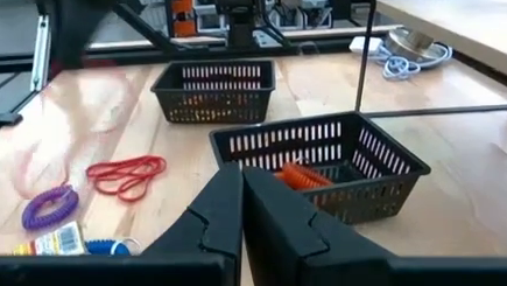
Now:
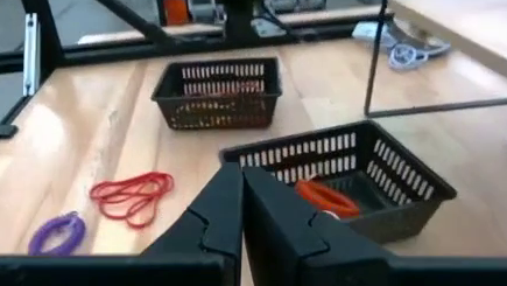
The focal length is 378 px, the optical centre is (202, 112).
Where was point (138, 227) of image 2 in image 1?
[129, 200]
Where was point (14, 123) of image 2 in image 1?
[20, 112]
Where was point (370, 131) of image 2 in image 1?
[355, 120]
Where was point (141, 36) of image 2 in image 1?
[148, 43]
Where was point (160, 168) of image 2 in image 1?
[155, 153]
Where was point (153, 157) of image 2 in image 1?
[149, 144]
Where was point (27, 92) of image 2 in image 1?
[34, 88]
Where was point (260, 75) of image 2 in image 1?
[257, 76]
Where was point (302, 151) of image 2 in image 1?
[289, 137]
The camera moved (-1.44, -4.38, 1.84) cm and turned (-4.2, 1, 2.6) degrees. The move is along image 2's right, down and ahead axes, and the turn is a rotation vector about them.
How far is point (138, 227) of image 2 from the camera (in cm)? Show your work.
Match in image 1: (129, 200)
Lens distortion: small
Without the rotation = (129, 200) rotated by (4.2, -1, -2.6) degrees = (127, 175)
Parallax in y = 175 - 227 = -52 px
Pixels from centre = 175 - 112 = 63 px
Depth = (focal length · move down - pixels from centre · move ahead) / parallax = (378 · (-4.38) - 63 · 1.84) / (-52) = (-1655.64 - 115.92) / (-52) = -1771.56 / (-52) = 34.1 cm
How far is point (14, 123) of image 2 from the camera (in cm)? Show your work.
Match in image 1: (20, 112)
Lens distortion: small
Without the rotation = (20, 112) rotated by (4.2, -1, -2.6) degrees = (11, 93)
Parallax in y = 93 - 123 = -30 px
Pixels from centre = 93 - 112 = -19 px
Depth = (focal length · move down - pixels from centre · move ahead) / parallax = (378 · (-4.38) - (-19) · 1.84) / (-30) = (-1655.64 - (-34.96)) / (-30) = -1620.68 / (-30) = 54.0 cm
